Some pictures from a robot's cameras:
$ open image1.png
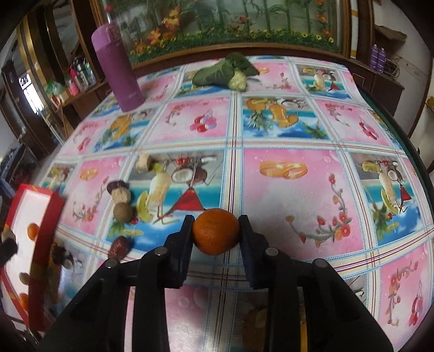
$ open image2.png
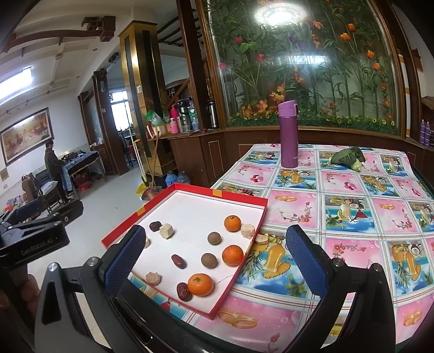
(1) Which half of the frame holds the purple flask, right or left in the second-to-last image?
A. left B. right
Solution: A
